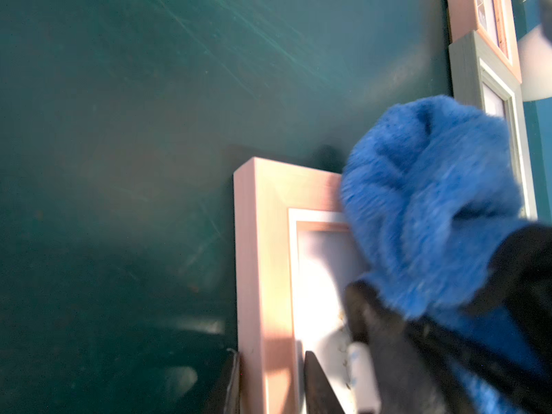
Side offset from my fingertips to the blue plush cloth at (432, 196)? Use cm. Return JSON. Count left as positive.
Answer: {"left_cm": -5.5}
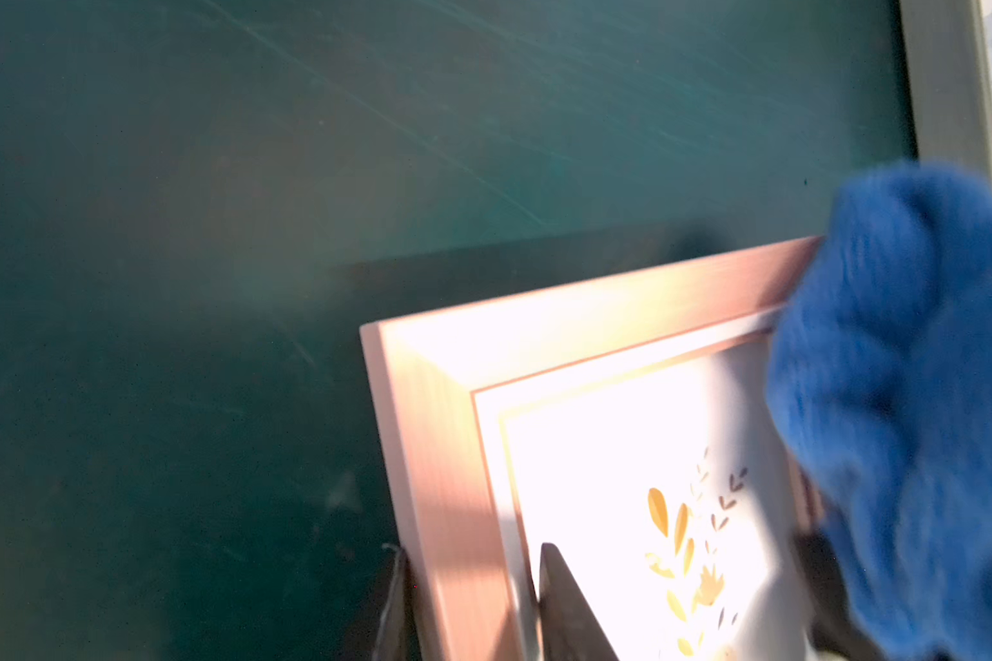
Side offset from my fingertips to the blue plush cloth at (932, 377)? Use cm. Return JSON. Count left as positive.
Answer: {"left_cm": -10.6}
